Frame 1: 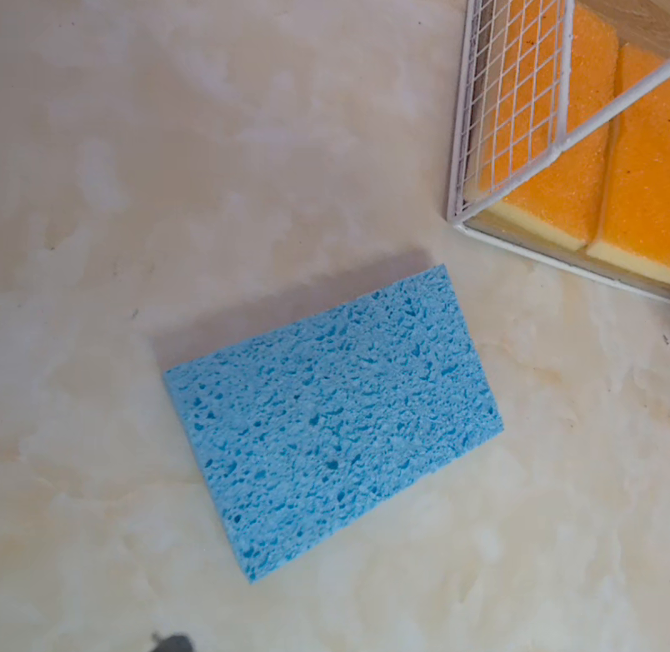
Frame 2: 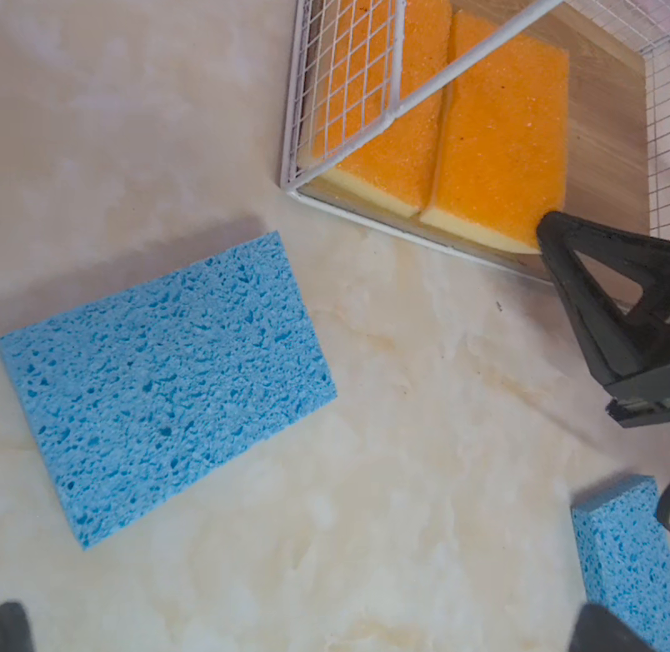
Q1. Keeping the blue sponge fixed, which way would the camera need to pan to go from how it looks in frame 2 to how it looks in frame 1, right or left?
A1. left

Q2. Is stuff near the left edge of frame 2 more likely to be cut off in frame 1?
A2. no

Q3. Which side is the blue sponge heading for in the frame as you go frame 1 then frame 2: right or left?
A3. left

